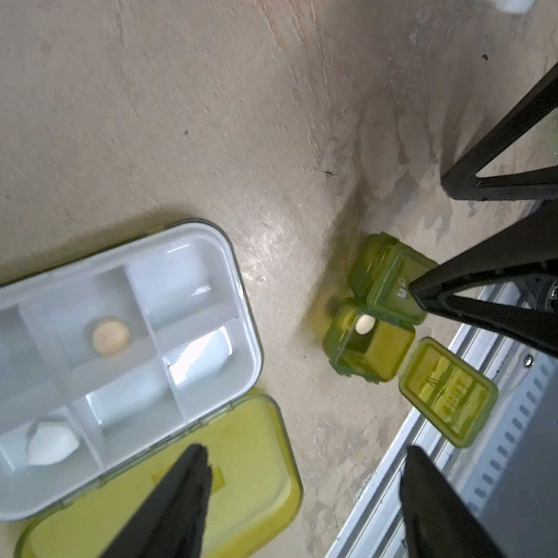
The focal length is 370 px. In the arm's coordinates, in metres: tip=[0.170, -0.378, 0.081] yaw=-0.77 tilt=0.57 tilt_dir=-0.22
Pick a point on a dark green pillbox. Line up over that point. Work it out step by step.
Dark green pillbox: at (375, 324)
Where the gripper would land: (238, 368)
Offset right in the image ≈ 0.059 m
Offset up in the image ≈ 0.010 m
Image right, in the arm's axes = (cos(yaw), sin(yaw)) = (cos(-0.77), sin(-0.77)) = (0.718, -0.696)
Image up, in the arm's axes = (-sin(yaw), cos(yaw)) = (0.696, 0.718)
Move = offset right · image right + offset up · image up = 0.059 · (0.718, -0.696) + 0.010 · (0.696, 0.718) = (0.049, -0.034) m
Target = tip + move = (0.170, -0.378) + (0.049, -0.034) = (0.219, -0.412) m
Distance to move = √(0.049² + (-0.034)²) = 0.060 m
Lined up to begin with (within 0.02 m)? 0.060 ≥ 0.02, so no
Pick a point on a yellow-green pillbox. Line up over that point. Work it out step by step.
Yellow-green pillbox: at (249, 450)
Where the gripper would land: (238, 368)
Offset right in the image ≈ 0.004 m
Offset up in the image ≈ -0.039 m
Image right, in the arm's axes = (cos(yaw), sin(yaw)) = (cos(-0.77), sin(-0.77)) = (0.718, -0.696)
Image up, in the arm's axes = (-sin(yaw), cos(yaw)) = (0.696, 0.718)
Move = offset right · image right + offset up · image up = 0.004 · (0.718, -0.696) + (-0.039) · (0.696, 0.718) = (-0.024, -0.031) m
Target = tip + move = (0.170, -0.378) + (-0.024, -0.031) = (0.146, -0.409) m
Distance to move = √((-0.024)² + (-0.031)²) = 0.039 m
Lined up to begin with (within 0.02 m)? 0.039 ≥ 0.02, so no
